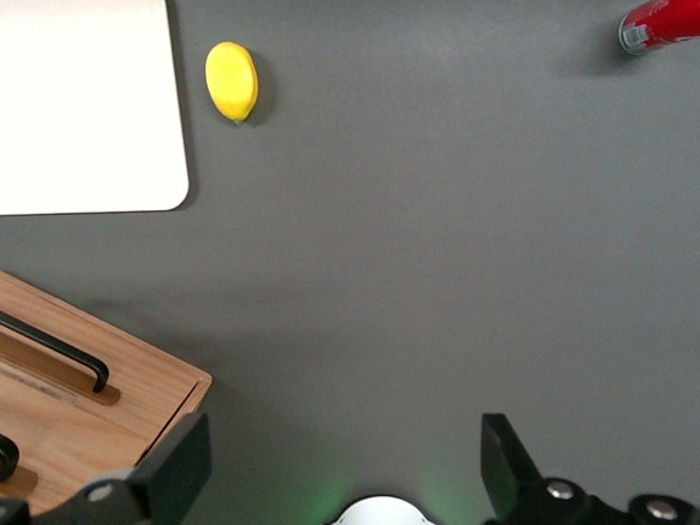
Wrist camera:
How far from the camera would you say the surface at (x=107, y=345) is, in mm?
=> 618mm
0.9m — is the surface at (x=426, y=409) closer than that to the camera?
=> yep
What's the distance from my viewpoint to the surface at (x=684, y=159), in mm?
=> 565mm
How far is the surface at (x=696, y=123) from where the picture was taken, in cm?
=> 55.3cm
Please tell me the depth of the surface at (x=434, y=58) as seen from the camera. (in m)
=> 0.546m
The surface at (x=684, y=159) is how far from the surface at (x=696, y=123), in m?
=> 0.045m
